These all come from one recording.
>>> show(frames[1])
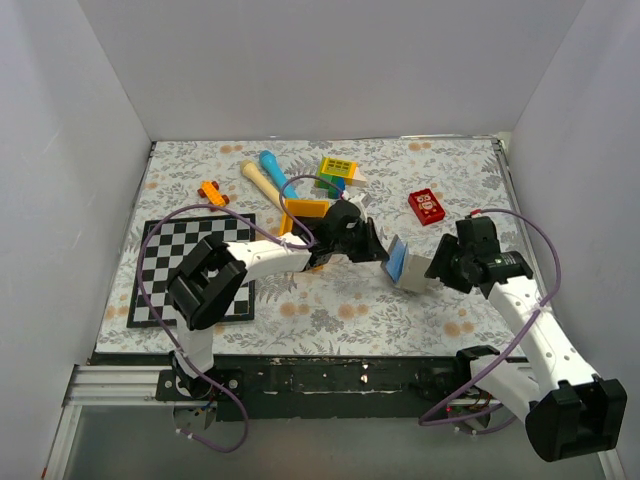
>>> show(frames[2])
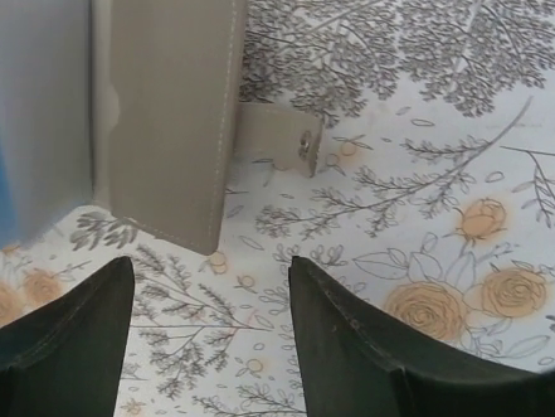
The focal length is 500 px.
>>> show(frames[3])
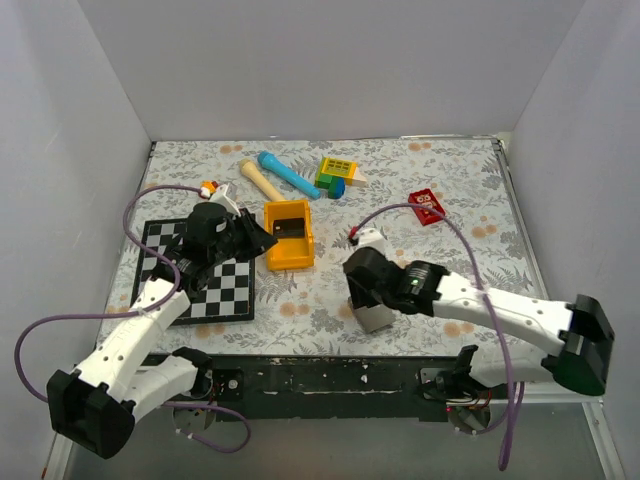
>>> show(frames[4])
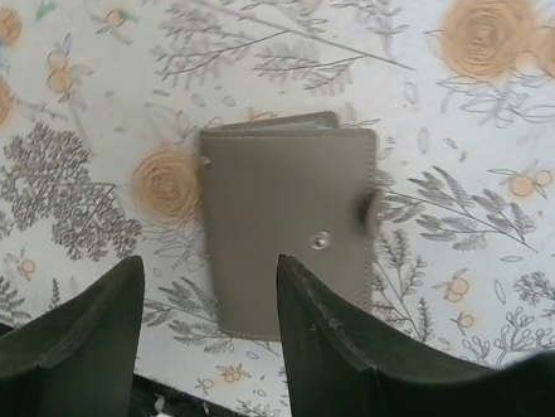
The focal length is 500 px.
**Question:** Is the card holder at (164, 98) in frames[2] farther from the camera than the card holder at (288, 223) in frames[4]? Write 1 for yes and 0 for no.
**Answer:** 0

